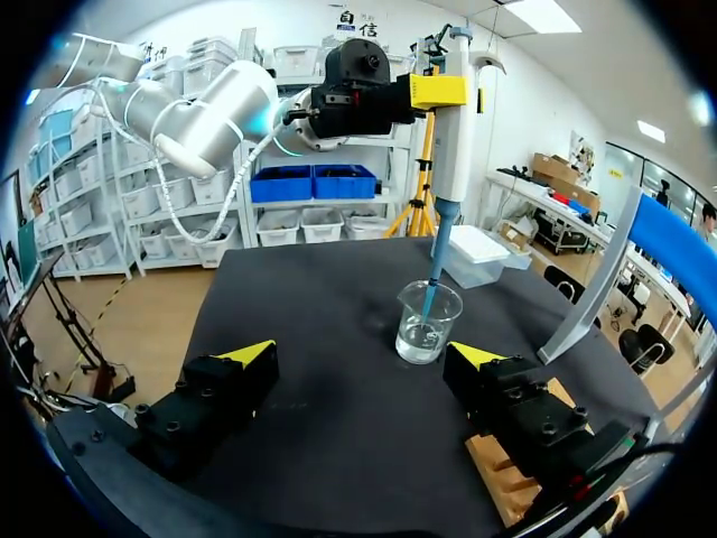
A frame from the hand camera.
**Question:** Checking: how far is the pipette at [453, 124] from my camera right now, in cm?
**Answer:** 14.1 cm

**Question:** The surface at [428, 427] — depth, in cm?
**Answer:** 18.8 cm

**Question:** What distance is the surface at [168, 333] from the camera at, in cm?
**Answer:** 103.5 cm

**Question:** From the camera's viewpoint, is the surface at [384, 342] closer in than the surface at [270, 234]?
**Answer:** Yes

